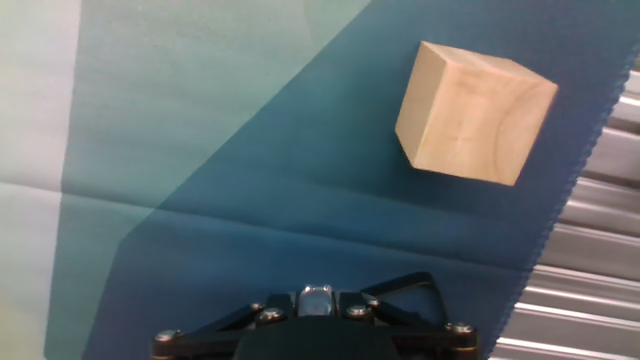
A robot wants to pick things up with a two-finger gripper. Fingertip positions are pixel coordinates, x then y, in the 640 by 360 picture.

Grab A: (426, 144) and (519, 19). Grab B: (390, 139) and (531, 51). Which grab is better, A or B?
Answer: B

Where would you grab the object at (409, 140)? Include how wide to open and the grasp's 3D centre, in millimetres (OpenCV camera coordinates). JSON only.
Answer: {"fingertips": [[403, 158], [542, 74]], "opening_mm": 90, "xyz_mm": [86, -34, 266]}

